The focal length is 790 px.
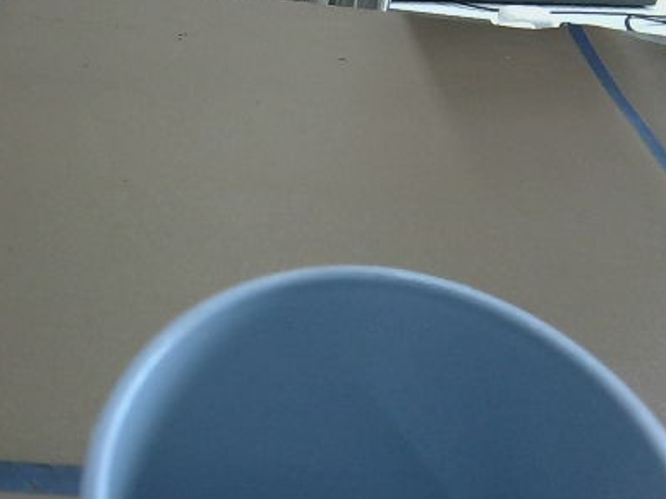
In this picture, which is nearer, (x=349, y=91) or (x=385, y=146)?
(x=385, y=146)

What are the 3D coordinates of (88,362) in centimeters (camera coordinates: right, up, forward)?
(-8.2, -3.8, 26.3)

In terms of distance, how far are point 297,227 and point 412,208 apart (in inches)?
2.34

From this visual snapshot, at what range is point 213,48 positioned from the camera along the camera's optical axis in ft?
1.549

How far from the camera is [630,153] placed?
45.0cm

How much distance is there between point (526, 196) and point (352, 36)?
18.7 cm

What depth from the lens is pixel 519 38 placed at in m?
0.562

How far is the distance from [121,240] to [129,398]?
0.551 ft

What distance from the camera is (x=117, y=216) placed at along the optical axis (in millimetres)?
327

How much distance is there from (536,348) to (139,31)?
37.2 centimetres

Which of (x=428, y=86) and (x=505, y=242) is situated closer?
(x=505, y=242)

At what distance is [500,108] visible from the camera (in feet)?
1.534

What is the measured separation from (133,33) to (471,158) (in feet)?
0.719

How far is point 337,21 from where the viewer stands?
1.762ft

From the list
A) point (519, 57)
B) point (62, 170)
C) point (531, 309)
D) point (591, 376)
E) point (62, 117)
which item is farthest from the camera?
point (519, 57)

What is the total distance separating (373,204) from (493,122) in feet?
0.404

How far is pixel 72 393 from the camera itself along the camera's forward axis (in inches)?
9.95

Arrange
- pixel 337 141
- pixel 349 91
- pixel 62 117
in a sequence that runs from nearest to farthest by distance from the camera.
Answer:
1. pixel 62 117
2. pixel 337 141
3. pixel 349 91

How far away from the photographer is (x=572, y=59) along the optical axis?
0.545 metres

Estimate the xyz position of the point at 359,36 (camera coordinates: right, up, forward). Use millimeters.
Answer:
(18, 141, 521)

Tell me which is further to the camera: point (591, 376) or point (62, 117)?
point (62, 117)

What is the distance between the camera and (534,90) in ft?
1.631

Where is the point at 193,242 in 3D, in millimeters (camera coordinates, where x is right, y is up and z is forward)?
(-57, 3, 323)
